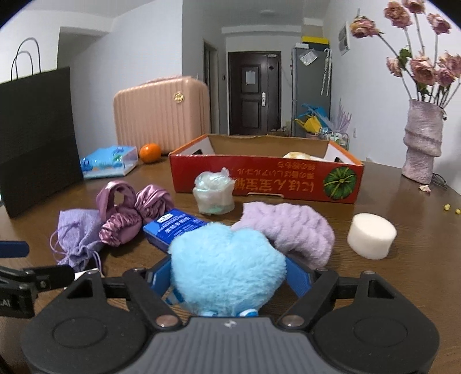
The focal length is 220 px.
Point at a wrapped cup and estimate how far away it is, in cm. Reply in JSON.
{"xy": [215, 193], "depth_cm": 27.7}
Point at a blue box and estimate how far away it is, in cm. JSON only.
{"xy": [173, 227], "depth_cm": 22.9}
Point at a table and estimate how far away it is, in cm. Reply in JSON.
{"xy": [403, 288], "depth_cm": 16.0}
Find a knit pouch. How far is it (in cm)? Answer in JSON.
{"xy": [76, 230], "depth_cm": 20.4}
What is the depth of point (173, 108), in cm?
54.8
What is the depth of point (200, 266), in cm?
11.5
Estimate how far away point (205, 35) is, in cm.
278.0
